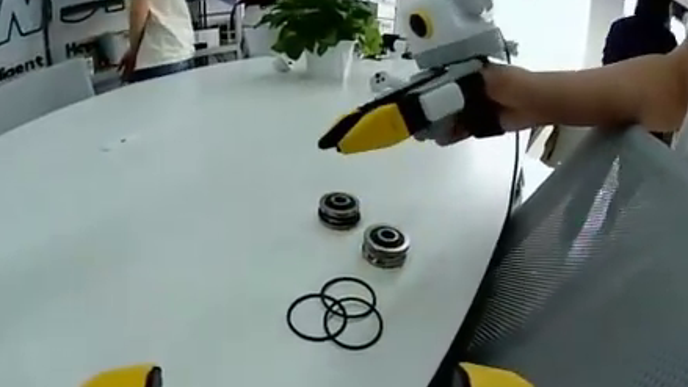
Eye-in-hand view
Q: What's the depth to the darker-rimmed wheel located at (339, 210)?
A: approx. 32.1cm
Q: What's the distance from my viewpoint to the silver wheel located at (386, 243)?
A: approx. 28.3cm
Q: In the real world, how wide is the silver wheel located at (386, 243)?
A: approx. 3.8cm
